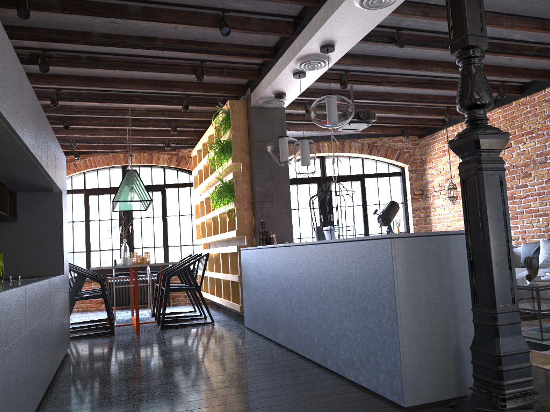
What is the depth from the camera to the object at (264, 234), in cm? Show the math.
Edge pixels: (263, 220), (263, 245)
Physical size across the view ≈ 26.6 cm
Size in the image = 245 - 220 = 25 px
Focal length ≈ 480 px
Distance = focal length × physical size / size in the image = 480 × 26.6 / 25 = 510.7 cm
